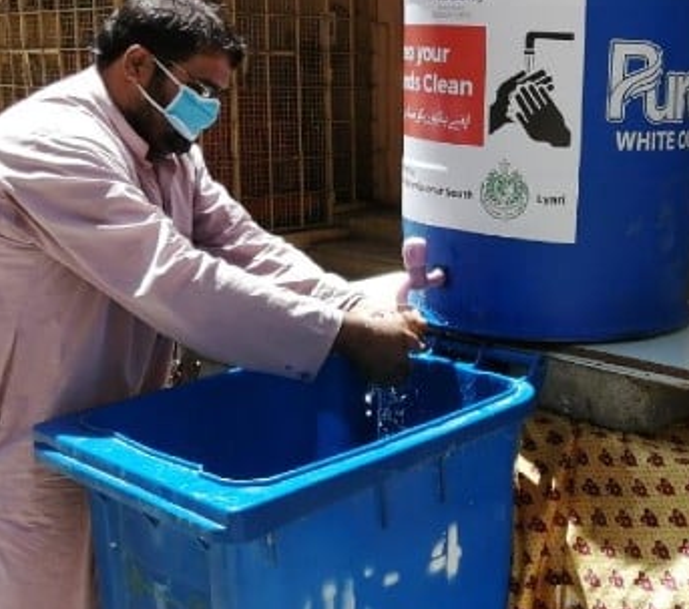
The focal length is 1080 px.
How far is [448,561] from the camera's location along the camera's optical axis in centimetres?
176

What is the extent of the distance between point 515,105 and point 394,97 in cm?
548

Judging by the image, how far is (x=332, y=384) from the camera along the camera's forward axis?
2.15m

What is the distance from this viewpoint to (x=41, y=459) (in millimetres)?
1801

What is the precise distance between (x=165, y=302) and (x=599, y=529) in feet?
2.69

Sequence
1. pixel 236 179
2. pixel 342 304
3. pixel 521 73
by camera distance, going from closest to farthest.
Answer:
pixel 521 73
pixel 342 304
pixel 236 179

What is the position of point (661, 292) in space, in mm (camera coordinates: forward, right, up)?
(1933, 579, 21)

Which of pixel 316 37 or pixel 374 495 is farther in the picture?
pixel 316 37

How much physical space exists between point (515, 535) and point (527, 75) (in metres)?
0.81

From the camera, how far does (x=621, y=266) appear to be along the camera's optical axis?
186 cm

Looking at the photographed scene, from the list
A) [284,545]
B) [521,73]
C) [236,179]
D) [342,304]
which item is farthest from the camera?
[236,179]

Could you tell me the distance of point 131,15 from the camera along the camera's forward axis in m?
2.04

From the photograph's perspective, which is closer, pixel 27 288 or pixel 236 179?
pixel 27 288

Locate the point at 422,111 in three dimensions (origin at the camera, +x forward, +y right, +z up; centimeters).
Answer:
(194, 14, 35)

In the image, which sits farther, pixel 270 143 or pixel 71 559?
pixel 270 143

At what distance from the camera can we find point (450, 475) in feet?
5.62

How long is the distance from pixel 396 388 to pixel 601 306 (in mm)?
433

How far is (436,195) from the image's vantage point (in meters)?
1.96

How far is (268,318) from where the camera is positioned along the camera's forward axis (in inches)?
72.4

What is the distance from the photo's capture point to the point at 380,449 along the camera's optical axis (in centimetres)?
155

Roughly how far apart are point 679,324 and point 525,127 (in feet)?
1.73

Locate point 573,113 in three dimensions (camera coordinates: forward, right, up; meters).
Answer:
(1.76, 0.38, 0.32)

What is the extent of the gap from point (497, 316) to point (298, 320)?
0.36 metres
